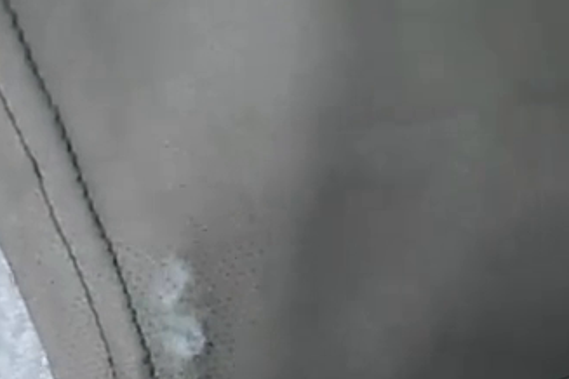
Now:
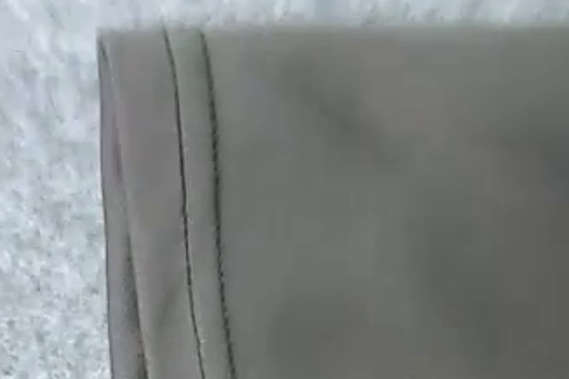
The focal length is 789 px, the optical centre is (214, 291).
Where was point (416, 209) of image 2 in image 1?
out of view
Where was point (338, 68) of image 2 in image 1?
out of view
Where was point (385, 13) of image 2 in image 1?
out of view
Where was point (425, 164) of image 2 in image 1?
out of view
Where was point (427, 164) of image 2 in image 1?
out of view
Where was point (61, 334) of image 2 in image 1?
out of view
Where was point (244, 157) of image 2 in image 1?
out of view
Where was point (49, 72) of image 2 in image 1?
out of view
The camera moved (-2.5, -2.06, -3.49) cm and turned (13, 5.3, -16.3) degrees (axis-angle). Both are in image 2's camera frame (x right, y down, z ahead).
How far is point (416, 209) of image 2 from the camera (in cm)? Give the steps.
Same point in image 1: out of view, so can't triangulate
Depth ~ 15.7 cm
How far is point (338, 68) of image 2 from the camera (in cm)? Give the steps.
Same point in image 1: out of view, so can't triangulate
Depth ~ 15.5 cm
